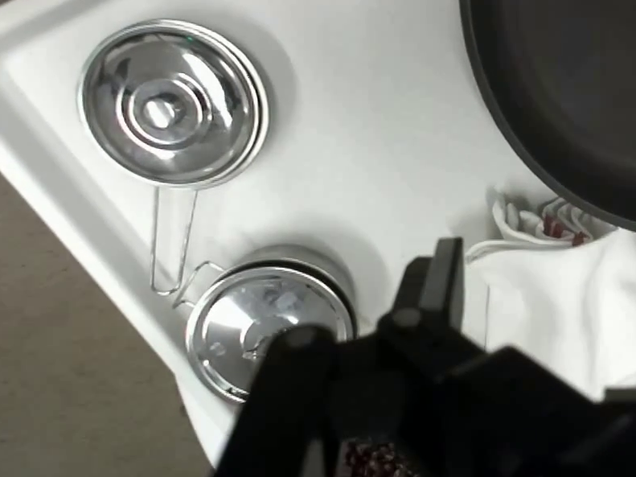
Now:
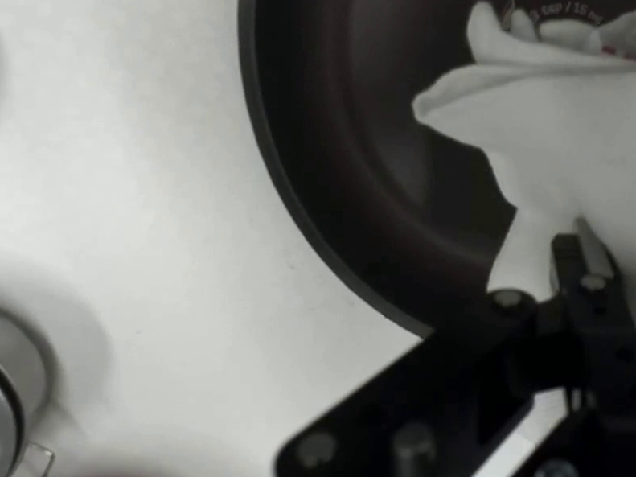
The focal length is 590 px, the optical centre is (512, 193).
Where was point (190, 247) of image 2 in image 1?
[427, 186]
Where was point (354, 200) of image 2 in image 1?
[541, 132]
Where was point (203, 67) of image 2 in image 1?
[420, 51]
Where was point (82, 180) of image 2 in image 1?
[352, 148]
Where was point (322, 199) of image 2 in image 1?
[523, 132]
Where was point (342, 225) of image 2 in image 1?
[539, 150]
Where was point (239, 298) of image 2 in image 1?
[464, 220]
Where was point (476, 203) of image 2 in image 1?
[628, 121]
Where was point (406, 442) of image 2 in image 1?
on the gripper
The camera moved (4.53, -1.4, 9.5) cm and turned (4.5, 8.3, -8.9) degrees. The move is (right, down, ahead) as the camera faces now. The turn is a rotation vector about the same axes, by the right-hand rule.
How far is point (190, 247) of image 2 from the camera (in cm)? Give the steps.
In image 1: (427, 186)
Lens distortion: small
With the camera's turn undone = (427, 186) rotated by (-4.5, -8.3, 8.9) degrees = (336, 212)
Parallax in x = 336 - 190 = 146 px
Pixels from centre = 336 - 512 = -176 px
Depth = (focal length * move right - pixels from centre * move ahead) / parallax = (590 * 4.53 - (-176) * 9.5) / 146 = (2672.7 - (-1672)) / 146 = 4344.7 / 146 = 29.8 cm
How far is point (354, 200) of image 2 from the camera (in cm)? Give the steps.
In image 1: (541, 132)
Lens distortion: small
With the camera's turn undone = (541, 132) rotated by (-4.5, -8.3, 8.9) degrees = (461, 177)
Parallax in x = 461 - 354 = 107 px
Pixels from centre = 461 - 512 = -51 px
Depth = (focal length * move right - pixels from centre * move ahead) / parallax = (590 * 4.53 - (-51) * 9.5) / 107 = (2672.7 - (-484.5)) / 107 = 3157.2 / 107 = 29.5 cm
